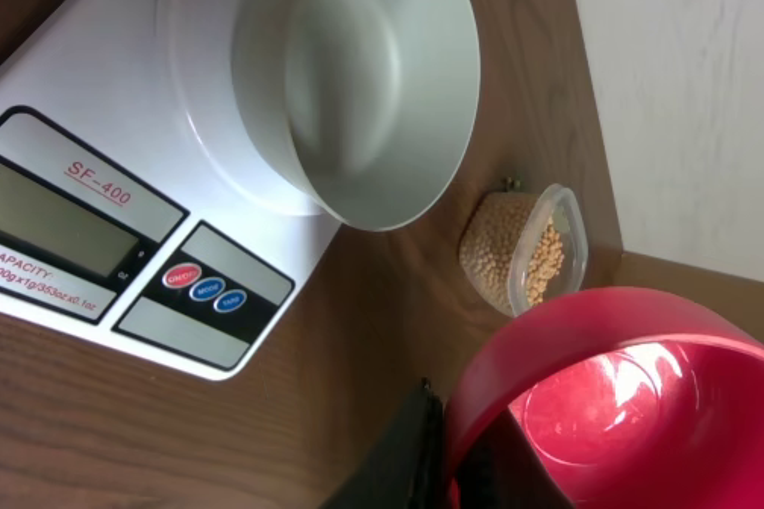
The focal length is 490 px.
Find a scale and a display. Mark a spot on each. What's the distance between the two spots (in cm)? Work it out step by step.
Scale: at (146, 241), depth ≈ 19.4 cm
Display: at (12, 203), depth ≈ 15.7 cm
Difference across the image ≈ 2.3 cm
Depth difference = 19.4 - 15.7 = 3.7 cm
Total distance = √(difference across the image² + depth difference²) = √(2.3² + 3.7²) = 4.4 cm
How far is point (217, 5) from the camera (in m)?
0.17
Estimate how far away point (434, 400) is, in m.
0.09
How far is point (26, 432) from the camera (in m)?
0.19
